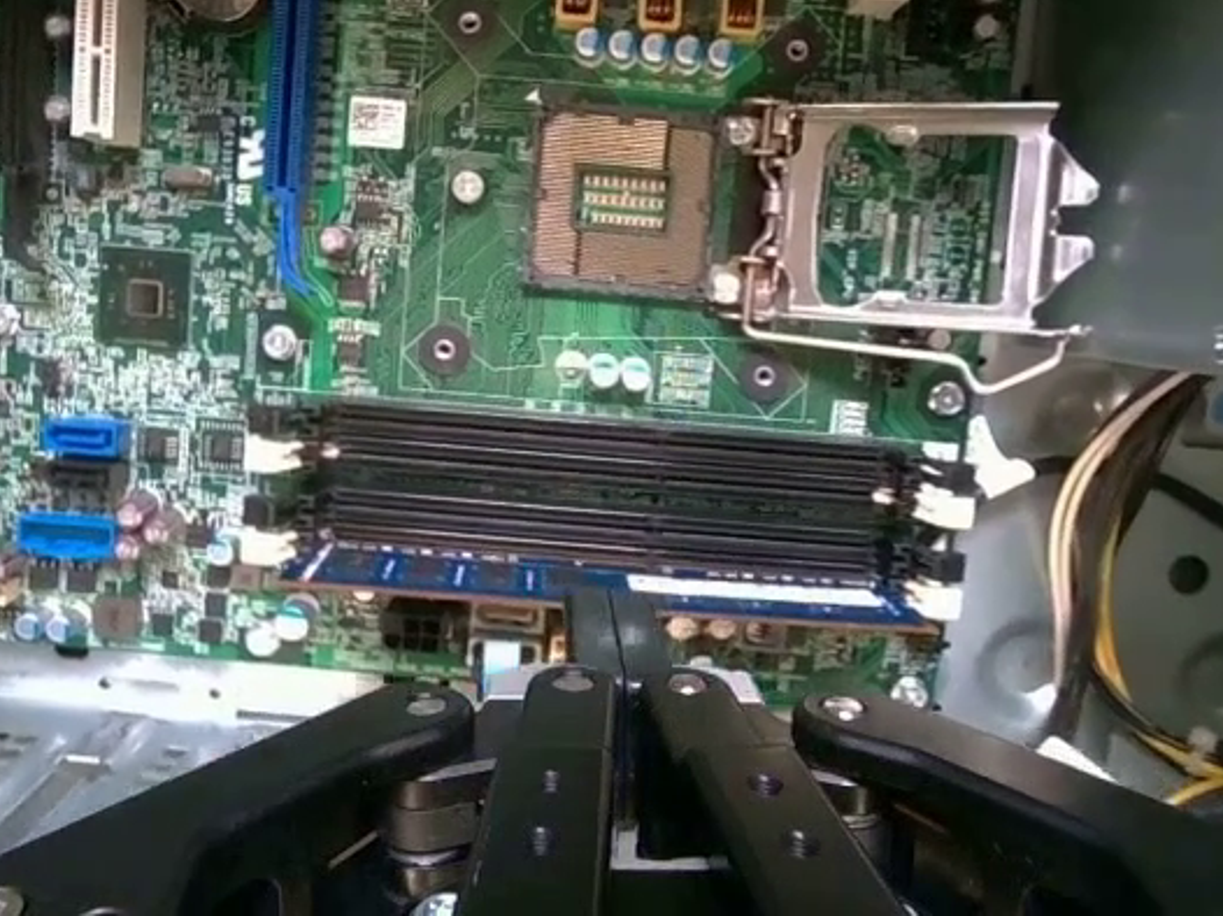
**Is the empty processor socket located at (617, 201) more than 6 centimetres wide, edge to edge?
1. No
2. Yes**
1.

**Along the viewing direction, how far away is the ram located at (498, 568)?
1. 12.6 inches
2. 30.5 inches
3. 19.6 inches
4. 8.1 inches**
4.

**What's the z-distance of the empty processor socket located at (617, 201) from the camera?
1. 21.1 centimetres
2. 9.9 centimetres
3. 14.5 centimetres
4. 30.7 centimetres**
1.

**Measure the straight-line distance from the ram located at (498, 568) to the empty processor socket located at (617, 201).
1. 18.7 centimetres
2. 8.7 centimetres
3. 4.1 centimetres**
2.

